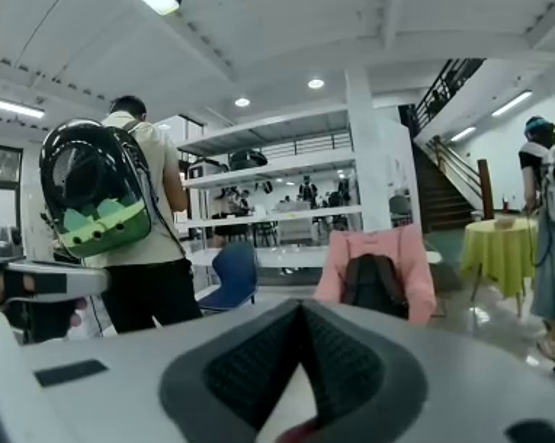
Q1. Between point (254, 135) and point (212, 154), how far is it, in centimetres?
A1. Roughly 78.2 centimetres

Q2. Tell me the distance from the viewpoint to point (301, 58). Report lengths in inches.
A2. Roughly 82.0 inches

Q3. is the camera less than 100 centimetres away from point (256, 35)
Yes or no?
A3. No

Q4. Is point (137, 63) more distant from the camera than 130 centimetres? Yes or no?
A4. Yes

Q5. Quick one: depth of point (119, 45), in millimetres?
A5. Roughly 1607 millimetres

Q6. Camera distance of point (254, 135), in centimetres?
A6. Roughly 213.2 centimetres

